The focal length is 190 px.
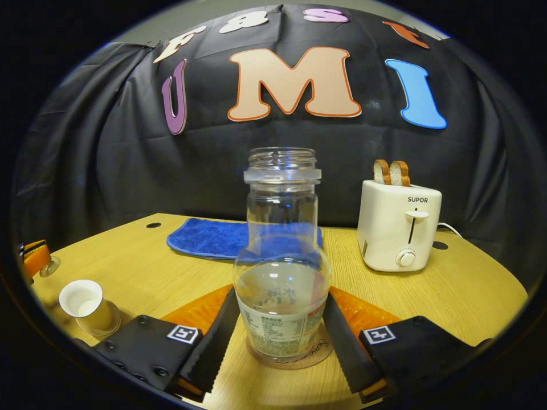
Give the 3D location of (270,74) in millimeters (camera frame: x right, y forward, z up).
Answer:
(-16, 386, 419)

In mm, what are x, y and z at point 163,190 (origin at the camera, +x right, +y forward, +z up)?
(-435, 617, 67)

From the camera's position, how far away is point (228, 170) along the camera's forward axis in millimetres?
518

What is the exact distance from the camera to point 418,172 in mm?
361

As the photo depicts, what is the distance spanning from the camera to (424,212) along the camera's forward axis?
195 mm

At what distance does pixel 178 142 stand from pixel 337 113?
0.512 metres

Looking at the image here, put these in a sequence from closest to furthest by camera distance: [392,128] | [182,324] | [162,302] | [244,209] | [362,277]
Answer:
[182,324] → [162,302] → [362,277] → [392,128] → [244,209]

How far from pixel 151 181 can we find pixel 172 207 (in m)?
0.165

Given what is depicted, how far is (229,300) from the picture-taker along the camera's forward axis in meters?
0.109

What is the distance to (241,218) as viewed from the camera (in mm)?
571

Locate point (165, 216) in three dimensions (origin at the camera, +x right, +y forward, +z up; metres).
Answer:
(-0.449, 0.655, -0.051)

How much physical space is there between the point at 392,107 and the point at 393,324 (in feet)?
1.694

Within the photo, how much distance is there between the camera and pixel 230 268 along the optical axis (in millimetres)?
293

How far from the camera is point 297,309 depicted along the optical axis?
85 mm

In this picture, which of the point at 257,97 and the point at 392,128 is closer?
the point at 392,128

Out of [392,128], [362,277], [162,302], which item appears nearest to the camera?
[162,302]

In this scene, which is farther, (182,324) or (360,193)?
(360,193)

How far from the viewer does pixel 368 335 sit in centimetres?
5.7

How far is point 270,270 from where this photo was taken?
0.092 m

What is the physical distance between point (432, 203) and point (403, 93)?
38.2 centimetres

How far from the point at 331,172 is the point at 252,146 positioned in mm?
227

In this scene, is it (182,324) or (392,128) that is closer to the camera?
(182,324)

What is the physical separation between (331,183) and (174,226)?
50.4cm
